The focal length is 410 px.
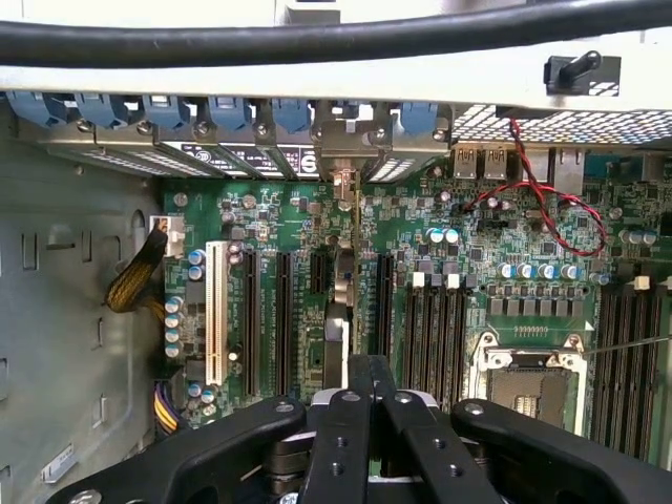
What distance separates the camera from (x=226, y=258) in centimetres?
25.1

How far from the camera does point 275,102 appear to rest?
0.418ft

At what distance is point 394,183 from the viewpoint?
0.825 ft

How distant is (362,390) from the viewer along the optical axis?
0.388 ft

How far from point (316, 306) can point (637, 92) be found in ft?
0.630

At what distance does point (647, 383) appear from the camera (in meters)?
0.265

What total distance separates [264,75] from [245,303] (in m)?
0.175

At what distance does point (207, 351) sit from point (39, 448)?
97 mm

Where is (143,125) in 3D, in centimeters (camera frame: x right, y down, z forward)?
(-6.5, -4.5, 13.9)

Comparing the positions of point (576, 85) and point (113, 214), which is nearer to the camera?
point (576, 85)

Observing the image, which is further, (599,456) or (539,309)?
(539,309)

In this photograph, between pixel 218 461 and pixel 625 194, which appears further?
pixel 625 194

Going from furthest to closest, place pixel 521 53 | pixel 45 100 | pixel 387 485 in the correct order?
pixel 45 100, pixel 521 53, pixel 387 485

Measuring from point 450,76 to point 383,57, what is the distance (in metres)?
0.017

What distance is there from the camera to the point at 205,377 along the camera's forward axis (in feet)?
0.833

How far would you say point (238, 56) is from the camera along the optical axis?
3.79 inches

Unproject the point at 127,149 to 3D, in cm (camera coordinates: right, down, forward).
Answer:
(-7.6, -3.9, 15.1)

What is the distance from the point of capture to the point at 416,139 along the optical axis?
0.470ft

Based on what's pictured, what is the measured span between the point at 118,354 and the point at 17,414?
0.071m

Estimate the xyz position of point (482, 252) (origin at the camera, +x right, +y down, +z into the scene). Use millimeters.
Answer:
(92, -3, 257)

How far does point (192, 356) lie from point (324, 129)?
180 millimetres

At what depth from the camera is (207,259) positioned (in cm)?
24.3

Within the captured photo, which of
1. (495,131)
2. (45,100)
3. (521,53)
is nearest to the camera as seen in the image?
(521,53)
